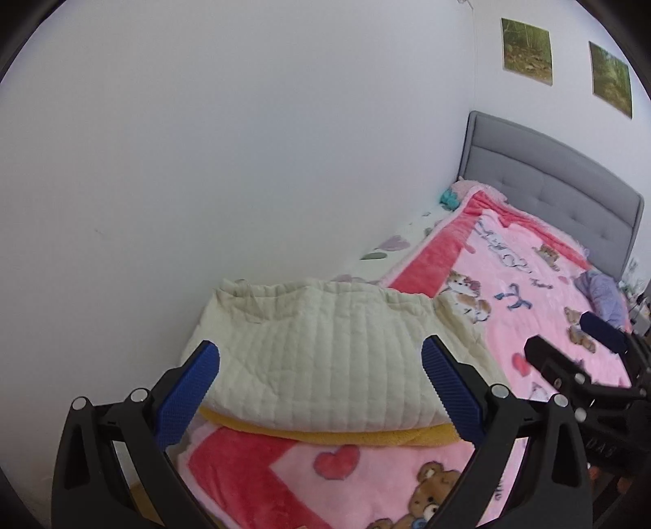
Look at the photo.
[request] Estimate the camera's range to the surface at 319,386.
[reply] 29.0 centimetres
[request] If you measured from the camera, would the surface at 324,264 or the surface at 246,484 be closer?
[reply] the surface at 246,484
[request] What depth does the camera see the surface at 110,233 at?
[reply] 28.8 centimetres
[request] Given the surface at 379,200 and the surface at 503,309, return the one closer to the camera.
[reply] the surface at 503,309
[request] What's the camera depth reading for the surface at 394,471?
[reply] 33.3 centimetres
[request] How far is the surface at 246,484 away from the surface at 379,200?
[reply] 90.3 centimetres
